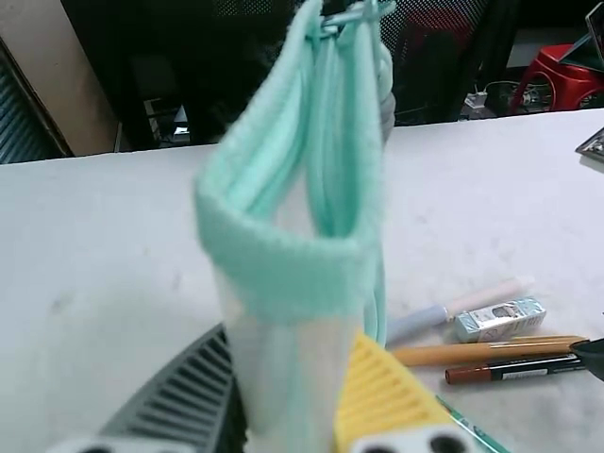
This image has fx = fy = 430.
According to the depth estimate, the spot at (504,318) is 27.7 cm from the camera.
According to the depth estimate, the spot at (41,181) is 42.0 cm from the camera.
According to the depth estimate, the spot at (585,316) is 29.4 cm from the camera.
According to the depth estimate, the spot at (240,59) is 54.9 cm from the camera.
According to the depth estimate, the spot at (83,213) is 38.3 cm from the camera.
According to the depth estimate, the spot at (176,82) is 59.4 cm from the camera.
